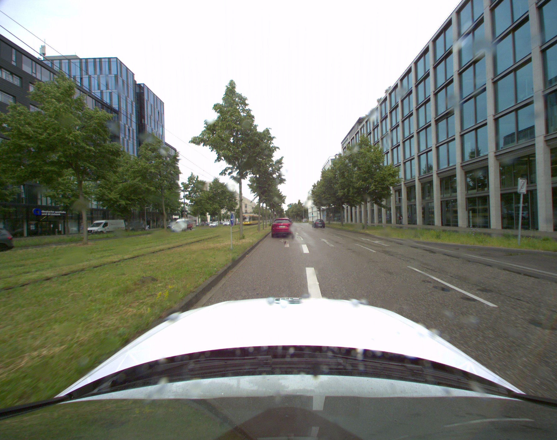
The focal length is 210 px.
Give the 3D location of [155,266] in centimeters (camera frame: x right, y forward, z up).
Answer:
(-409, 671, -153)

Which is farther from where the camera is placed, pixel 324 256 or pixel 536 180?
pixel 536 180

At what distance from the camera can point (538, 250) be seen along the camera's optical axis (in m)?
8.55

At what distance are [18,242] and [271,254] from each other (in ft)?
52.1

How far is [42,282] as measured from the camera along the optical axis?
16.9 ft

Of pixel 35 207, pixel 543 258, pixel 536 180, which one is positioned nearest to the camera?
pixel 543 258

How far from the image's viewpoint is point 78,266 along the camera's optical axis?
7.09 m

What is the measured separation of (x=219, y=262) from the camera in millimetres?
6710

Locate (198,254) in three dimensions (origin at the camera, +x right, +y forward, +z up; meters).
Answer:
(-3.39, 8.36, -1.42)

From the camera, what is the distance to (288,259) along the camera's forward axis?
8114 mm

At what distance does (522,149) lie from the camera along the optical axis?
57.8 ft

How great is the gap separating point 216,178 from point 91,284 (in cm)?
4141

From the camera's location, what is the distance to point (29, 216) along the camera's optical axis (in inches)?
1259

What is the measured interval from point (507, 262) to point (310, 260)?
6.31 meters

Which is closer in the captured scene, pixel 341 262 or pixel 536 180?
pixel 341 262

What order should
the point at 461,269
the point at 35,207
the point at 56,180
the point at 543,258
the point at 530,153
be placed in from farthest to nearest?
the point at 35,207 > the point at 530,153 > the point at 56,180 > the point at 543,258 > the point at 461,269

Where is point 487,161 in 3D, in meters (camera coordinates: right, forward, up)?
(20.35, 20.63, 5.65)

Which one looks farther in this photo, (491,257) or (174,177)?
(174,177)

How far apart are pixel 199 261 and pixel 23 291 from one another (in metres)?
3.74

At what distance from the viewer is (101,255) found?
31.5 feet

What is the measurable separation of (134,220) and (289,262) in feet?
206

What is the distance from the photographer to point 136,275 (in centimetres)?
574

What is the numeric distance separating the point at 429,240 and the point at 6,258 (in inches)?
892
